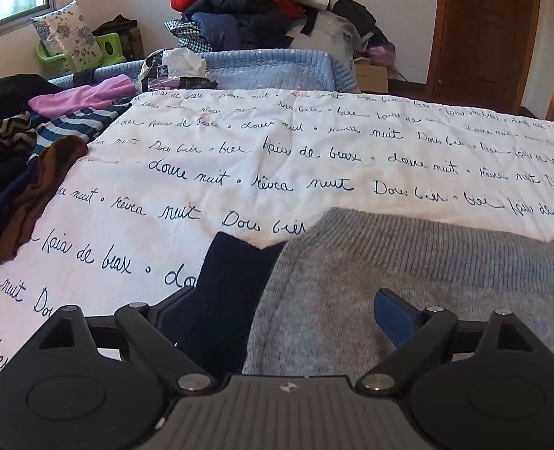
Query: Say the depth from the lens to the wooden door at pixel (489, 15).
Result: 153.1 centimeters
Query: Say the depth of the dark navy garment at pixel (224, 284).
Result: 20.3 centimeters
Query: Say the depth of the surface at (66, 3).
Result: 149.2 centimeters
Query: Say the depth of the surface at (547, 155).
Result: 36.7 centimeters
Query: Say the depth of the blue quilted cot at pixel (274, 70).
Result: 71.4 centimeters
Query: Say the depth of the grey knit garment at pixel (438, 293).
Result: 19.5 centimeters
